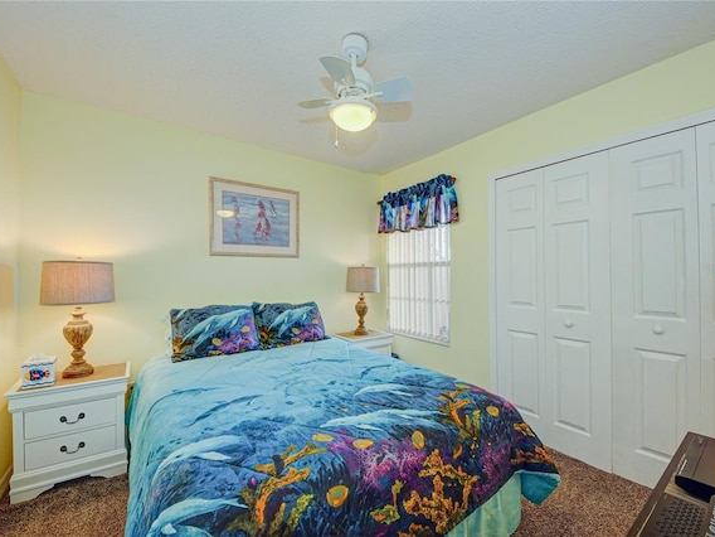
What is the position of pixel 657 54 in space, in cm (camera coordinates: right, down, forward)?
(173, -123, 192)

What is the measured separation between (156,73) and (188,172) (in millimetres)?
889

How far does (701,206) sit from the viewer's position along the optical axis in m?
1.86

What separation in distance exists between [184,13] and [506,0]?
154 cm

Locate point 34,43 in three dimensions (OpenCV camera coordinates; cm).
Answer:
(-179, -124, 171)

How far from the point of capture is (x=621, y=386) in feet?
7.03

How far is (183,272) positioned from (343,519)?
7.88 feet

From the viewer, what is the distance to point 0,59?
179 centimetres

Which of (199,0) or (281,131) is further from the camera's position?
(281,131)

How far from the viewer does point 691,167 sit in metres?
1.89

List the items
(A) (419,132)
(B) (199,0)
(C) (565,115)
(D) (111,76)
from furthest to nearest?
(A) (419,132)
(C) (565,115)
(D) (111,76)
(B) (199,0)

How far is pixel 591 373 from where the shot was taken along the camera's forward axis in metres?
2.28

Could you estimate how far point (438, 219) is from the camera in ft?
10.5

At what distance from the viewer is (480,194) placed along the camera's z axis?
2957mm

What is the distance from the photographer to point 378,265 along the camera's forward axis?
13.2ft

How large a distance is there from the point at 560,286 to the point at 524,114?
53.9 inches

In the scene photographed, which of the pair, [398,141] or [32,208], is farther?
[398,141]

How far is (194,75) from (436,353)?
310cm

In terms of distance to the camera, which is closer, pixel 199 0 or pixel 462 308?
pixel 199 0

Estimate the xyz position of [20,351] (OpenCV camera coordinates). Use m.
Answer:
(-2.31, 0.56, 2.12)

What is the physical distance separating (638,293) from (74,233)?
12.7 ft

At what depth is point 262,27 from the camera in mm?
1637

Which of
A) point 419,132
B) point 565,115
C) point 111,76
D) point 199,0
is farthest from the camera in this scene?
point 419,132
